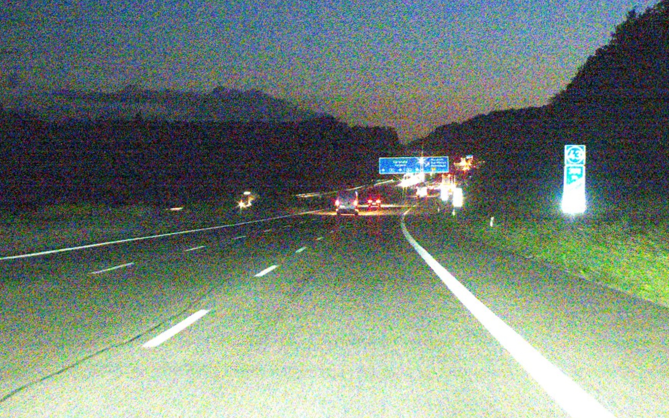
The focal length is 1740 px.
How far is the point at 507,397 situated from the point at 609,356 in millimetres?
4133

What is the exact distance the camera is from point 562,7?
2238 inches

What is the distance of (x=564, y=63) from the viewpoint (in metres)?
57.1

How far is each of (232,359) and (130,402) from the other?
396 centimetres

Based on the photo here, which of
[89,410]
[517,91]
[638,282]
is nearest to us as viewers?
[89,410]

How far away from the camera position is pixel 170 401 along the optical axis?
13558 millimetres

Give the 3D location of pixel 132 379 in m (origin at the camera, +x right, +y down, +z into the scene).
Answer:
(-1.77, 1.49, 15.31)

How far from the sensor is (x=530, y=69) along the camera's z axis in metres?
57.0

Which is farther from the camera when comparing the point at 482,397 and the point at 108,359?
the point at 108,359

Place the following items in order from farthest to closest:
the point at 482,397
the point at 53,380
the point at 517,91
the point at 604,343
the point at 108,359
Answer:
the point at 517,91 > the point at 604,343 > the point at 108,359 > the point at 53,380 > the point at 482,397

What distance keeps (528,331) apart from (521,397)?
24.8 feet

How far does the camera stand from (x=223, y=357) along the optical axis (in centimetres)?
1750

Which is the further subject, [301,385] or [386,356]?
[386,356]

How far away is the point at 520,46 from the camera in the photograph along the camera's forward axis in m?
57.2

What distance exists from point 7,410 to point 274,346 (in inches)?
252

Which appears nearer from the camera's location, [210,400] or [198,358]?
[210,400]

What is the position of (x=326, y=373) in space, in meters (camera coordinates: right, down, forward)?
(-0.07, 1.51, 16.03)

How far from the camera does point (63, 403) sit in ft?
44.0

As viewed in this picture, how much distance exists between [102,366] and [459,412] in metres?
4.67

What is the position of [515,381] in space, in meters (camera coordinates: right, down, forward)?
(1.60, 1.52, 15.34)

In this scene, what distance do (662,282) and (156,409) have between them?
1706 cm

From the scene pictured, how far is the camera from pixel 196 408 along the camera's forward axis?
13.2 meters

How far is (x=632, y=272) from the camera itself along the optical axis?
33.0 m
